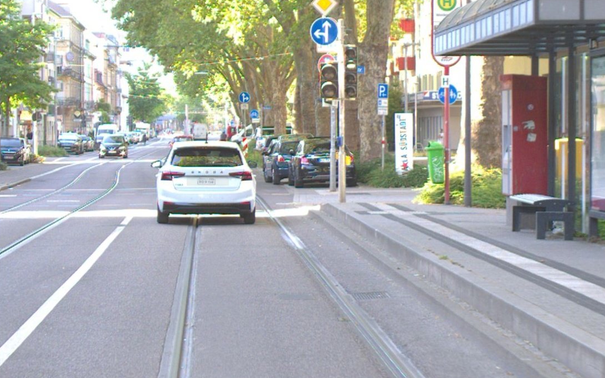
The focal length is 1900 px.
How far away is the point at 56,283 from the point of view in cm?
1921

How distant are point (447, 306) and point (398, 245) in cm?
687

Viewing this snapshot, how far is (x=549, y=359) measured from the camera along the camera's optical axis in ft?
38.6

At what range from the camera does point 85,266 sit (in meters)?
21.7

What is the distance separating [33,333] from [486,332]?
11.2 ft

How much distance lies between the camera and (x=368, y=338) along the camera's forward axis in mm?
14406

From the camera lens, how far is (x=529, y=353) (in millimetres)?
12013

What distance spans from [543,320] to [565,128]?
12047 mm

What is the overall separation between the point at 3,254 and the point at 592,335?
1407 cm

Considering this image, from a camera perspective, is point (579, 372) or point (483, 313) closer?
point (579, 372)

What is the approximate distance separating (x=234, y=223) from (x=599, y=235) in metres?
10.3

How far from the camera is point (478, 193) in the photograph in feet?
111

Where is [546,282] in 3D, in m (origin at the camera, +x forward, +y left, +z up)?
(15.33, -1.96, -0.74)

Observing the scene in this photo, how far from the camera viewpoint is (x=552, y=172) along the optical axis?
2429cm

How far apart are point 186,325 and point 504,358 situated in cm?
337

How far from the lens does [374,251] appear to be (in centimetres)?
2353

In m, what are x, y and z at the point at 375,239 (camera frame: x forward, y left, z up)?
(24.54, -0.94, -0.65)

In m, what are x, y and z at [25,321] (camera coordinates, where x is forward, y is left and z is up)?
(15.35, 2.25, -1.07)

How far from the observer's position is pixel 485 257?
18316 mm
